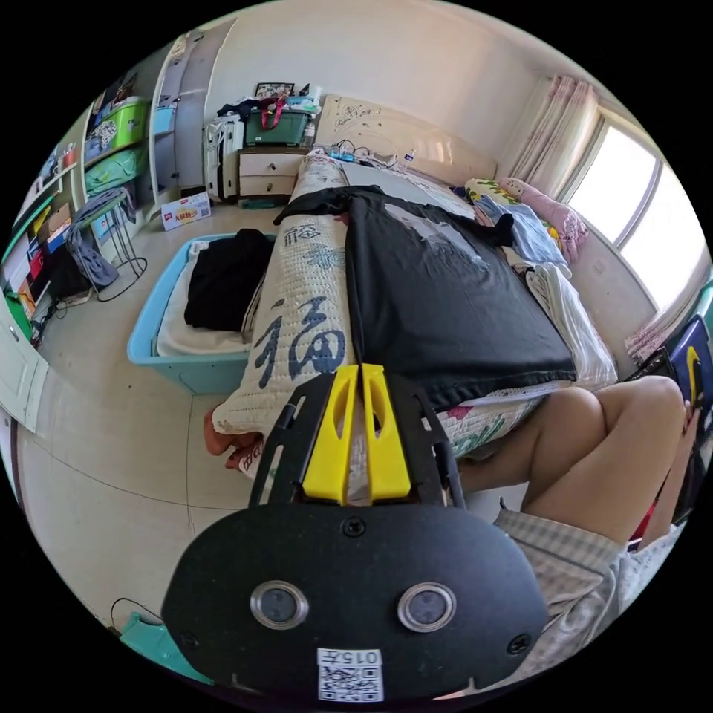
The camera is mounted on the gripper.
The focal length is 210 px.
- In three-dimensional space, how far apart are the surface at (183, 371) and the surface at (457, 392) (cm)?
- roughly 61.2 cm
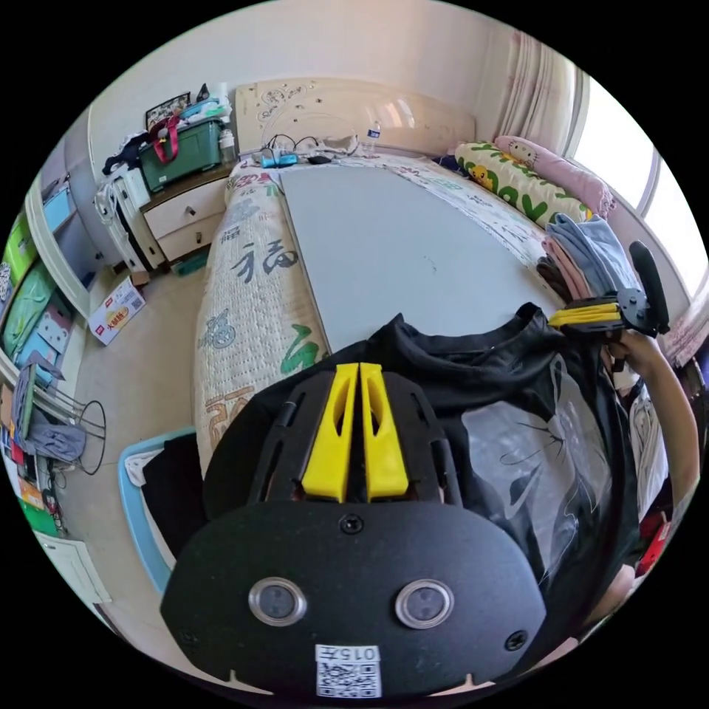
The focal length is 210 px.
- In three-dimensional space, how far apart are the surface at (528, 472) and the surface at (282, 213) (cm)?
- roughly 66.6 cm
